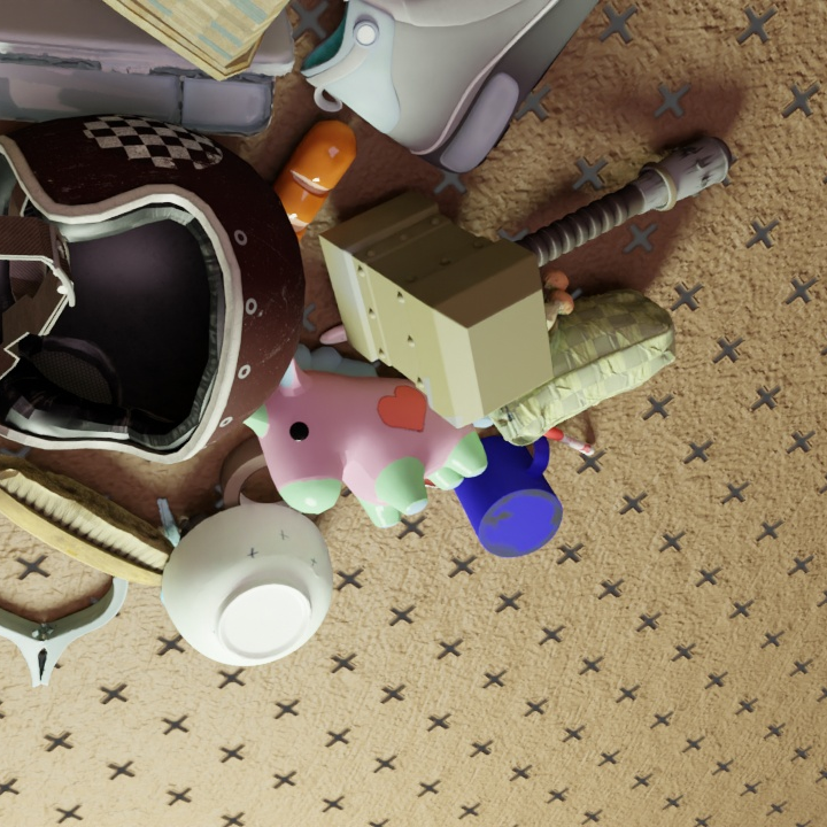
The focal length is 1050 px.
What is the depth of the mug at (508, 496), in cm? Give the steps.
Opposite edges: (499, 435), (499, 556)
Physical span ≈ 11.2 cm
Apparent span = 556 − 435 = 121 px
Depth = focal length × physical span / apparent span = 1050 × 11.2 / 121 = 97.2 cm
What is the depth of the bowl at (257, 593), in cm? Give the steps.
Opposite edges: (160, 585), (331, 585)
Physical span ≈ 15.0 cm
Apparent span = 331 − 160 = 171 px
Depth = focal length × physical span / apparent span = 1050 × 15.0 / 171 = 92.1 cm
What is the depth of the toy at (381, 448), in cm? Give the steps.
Opposite edges: (297, 348), (476, 476)
Physical span ≈ 18.3 cm
Apparent span = √((476 − 297)² + (476 − 348)²) = 220 px
Depth = focal length × physical span / apparent span = 1050 × 18.3 / 220 = 87.3 cm
